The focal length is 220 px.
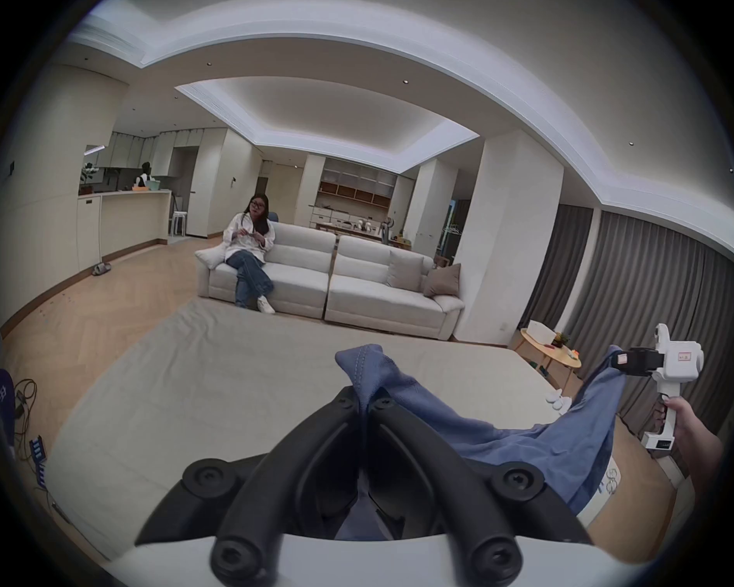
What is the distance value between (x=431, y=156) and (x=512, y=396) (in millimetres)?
3855

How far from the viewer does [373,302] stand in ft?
6.453

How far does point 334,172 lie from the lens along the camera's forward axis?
5003mm

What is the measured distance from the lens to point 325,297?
194.5 centimetres

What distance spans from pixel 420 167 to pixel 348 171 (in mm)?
1945

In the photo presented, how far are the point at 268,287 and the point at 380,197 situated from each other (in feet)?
14.753

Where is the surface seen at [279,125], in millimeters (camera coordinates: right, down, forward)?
(-1864, -3601, 3584)

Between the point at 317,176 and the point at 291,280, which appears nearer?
the point at 291,280

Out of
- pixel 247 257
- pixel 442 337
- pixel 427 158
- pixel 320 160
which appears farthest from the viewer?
pixel 320 160

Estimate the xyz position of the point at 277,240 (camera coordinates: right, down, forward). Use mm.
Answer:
(-989, -591, 2264)

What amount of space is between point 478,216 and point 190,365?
256.5 cm

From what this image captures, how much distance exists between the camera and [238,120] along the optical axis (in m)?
2.979

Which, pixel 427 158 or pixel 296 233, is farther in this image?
pixel 427 158

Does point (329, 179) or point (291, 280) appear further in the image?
point (329, 179)

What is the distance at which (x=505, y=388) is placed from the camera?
857 mm

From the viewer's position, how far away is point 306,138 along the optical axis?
171.37 inches

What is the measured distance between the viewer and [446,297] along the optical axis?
2.171 meters

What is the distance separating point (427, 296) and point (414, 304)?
36.3 cm

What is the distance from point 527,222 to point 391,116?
2.471m

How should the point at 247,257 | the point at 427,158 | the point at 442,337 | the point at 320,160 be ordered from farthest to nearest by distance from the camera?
the point at 320,160 > the point at 427,158 > the point at 442,337 > the point at 247,257

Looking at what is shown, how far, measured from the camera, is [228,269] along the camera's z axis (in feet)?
5.763

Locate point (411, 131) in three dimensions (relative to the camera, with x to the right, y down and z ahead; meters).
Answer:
(0.738, -2.709, 2.984)

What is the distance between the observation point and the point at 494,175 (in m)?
1.821
